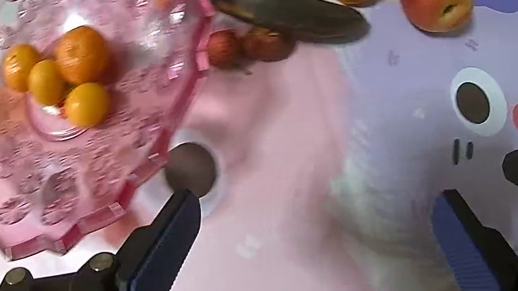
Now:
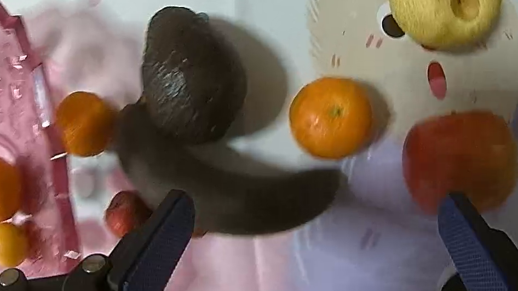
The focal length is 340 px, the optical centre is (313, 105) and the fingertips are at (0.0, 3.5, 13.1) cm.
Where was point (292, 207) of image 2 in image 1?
[339, 21]
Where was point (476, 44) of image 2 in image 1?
out of view
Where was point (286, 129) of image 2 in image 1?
out of view
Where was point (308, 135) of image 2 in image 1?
out of view
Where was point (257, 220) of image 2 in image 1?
[320, 26]
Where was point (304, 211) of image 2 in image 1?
[347, 24]
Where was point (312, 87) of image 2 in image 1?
out of view
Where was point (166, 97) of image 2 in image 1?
out of view
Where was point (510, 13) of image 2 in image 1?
out of view
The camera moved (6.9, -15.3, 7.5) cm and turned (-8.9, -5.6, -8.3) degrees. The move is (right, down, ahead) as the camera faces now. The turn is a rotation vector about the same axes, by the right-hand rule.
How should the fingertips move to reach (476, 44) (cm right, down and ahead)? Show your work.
Match in image 1: out of view, so can't triangulate
Depth by eye ≈ 22.2 cm
Right of the camera ≈ 11.8 cm
Down from the camera ≈ -4.5 cm
From the fingertips = (right, down, depth) - fingertips = (11.8, -4.5, 22.2) - (0.0, 3.5, 13.1) = (11.8, -8.0, 9.1) cm
Would the fingertips close on that exact spot? no
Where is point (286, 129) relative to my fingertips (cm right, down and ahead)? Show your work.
Match in image 1: out of view, so can't triangulate
Depth by eye ≈ 19.9 cm
Right of the camera = (x - centre x) · depth / focal length = (286 - 313) · 19.9 / 340 = -1.6 cm
Down from the camera = (y - centre y) · depth / focal length = (129 - 105) · 19.9 / 340 = 1.4 cm
From the fingertips = (right, down, depth) - fingertips = (-1.6, 1.4, 19.9) - (0.0, 3.5, 13.1) = (-1.6, -2.1, 6.8) cm
Would the fingertips close on that exact spot? no
